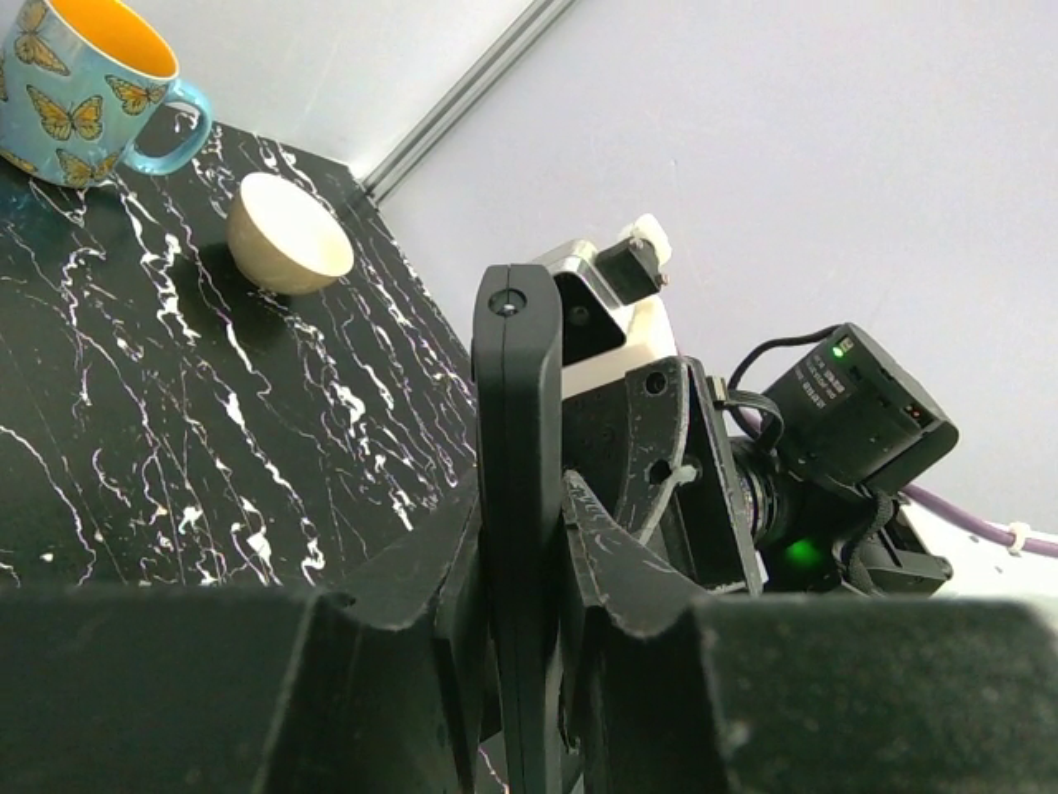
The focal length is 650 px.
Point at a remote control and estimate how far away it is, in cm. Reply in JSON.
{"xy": [516, 381], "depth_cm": 9.1}
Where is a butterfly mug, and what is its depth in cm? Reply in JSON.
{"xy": [83, 91], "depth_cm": 41.5}
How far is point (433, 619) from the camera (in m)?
0.069
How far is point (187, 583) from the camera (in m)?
0.373
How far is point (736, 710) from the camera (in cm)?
3.3
